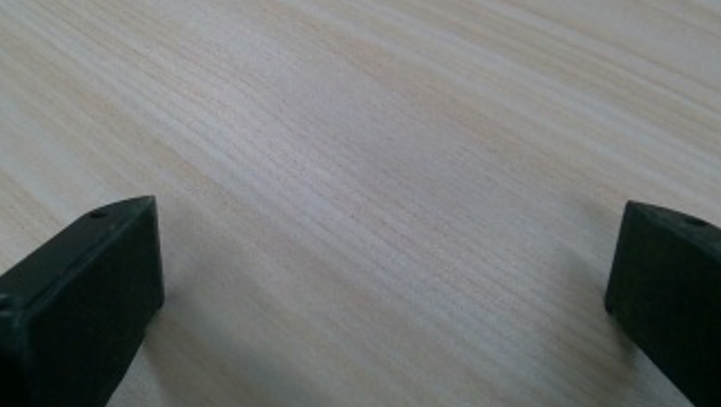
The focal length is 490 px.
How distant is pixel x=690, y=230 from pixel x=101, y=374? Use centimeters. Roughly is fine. The 3D distance between pixel x=101, y=374 and pixel x=690, y=230 comes to 9cm.
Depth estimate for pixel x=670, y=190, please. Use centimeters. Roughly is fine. Measured from the camera, pixel x=670, y=190 is 11cm away.
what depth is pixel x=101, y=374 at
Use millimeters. Measured from the camera, pixel x=101, y=374 is 65mm away.
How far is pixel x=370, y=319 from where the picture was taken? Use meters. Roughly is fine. The estimated depth of pixel x=370, y=319 from the camera is 0.10m.
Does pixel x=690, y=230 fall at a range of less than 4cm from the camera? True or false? False
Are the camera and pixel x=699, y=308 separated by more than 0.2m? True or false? False
